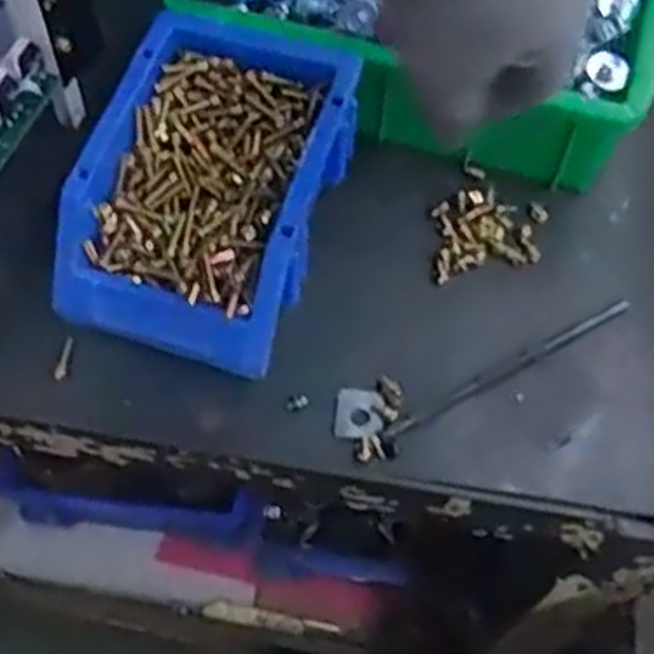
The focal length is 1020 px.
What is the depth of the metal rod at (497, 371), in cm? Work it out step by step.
Opposite edges: (383, 438), (628, 304)
Real size ≈ 13.0 cm
Size in pixels = √((628 - 383)² + (438 - 304)²) = 279 px
Distance = focal length · real size / size in pixels = 1020 · 13.0 / 279 = 47.5 cm
